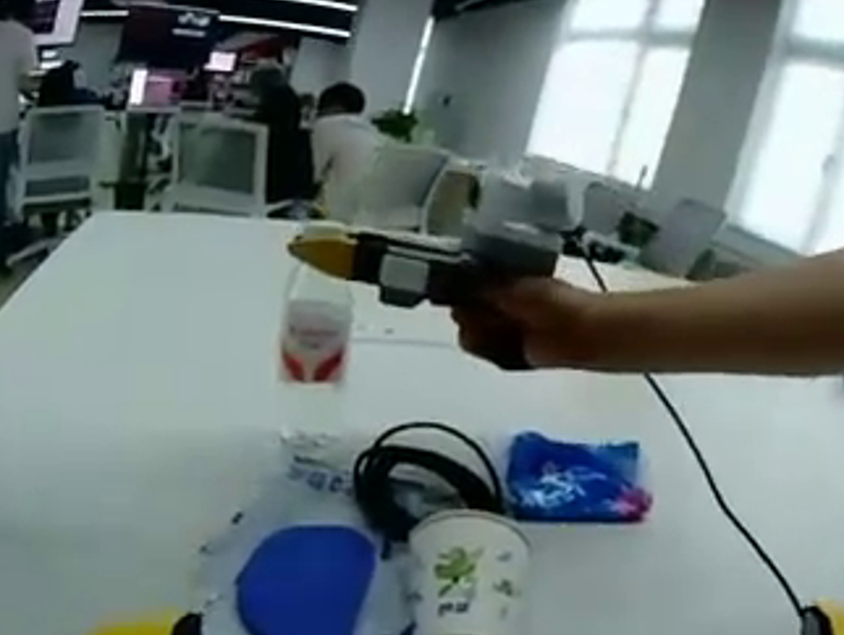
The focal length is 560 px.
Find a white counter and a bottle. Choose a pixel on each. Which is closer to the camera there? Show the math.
White counter: pixel (64, 444), depth ≈ 33.8 cm
Bottle: pixel (315, 345), depth ≈ 37.9 cm
Depths: 33.8 < 37.9
Closer to the camera: white counter
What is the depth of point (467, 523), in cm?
30.6
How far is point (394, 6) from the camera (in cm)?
486.6
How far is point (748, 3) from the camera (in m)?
2.480
